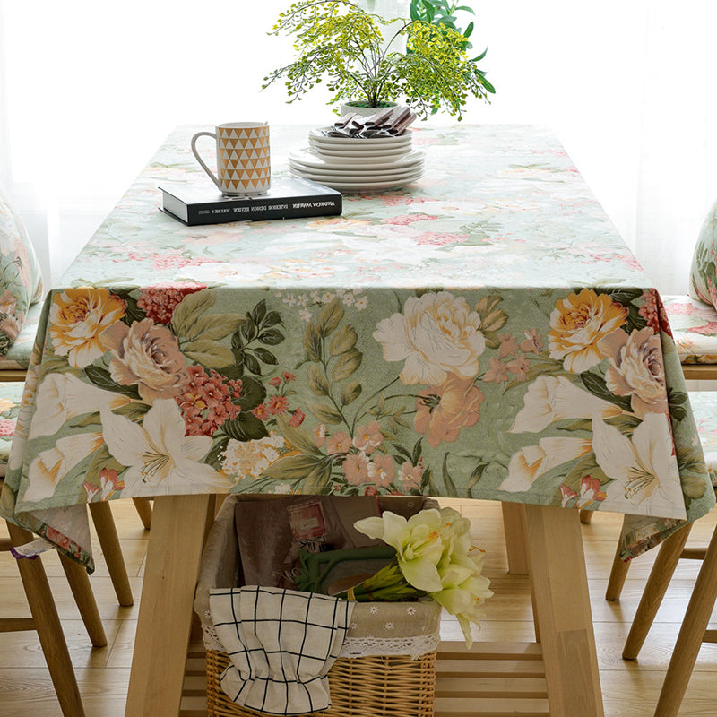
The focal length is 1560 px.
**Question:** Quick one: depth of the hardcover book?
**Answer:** 7 feet.

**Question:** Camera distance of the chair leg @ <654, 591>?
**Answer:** 8 feet.

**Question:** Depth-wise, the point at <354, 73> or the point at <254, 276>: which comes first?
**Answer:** The point at <254, 276>.

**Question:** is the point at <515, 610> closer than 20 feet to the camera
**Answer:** Yes.

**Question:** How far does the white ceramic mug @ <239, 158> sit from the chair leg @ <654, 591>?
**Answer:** 3 feet.

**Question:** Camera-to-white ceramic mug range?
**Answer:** 7 feet.

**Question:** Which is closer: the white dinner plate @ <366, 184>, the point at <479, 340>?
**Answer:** The point at <479, 340>.

